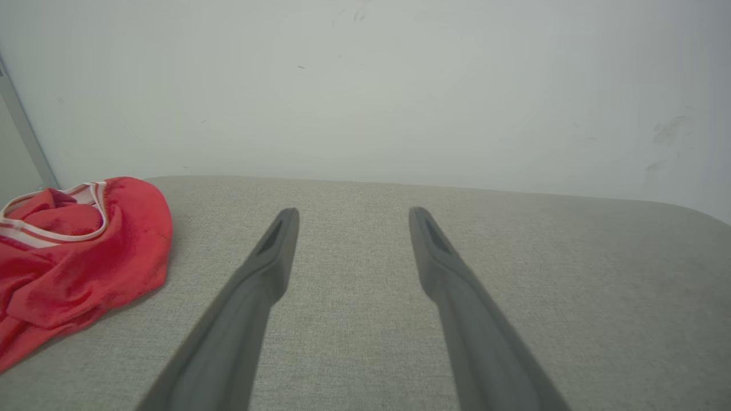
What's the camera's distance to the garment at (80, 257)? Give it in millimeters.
213 millimeters or so.

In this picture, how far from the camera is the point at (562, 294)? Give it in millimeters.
About 273 millimeters from the camera.

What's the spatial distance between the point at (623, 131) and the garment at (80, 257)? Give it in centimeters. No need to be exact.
The distance is about 93 centimeters.

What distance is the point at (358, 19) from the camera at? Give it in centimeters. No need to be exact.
Roughly 50 centimeters.

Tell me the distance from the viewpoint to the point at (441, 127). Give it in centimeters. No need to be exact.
Estimated at 60 centimeters.

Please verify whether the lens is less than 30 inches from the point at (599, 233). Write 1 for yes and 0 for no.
1

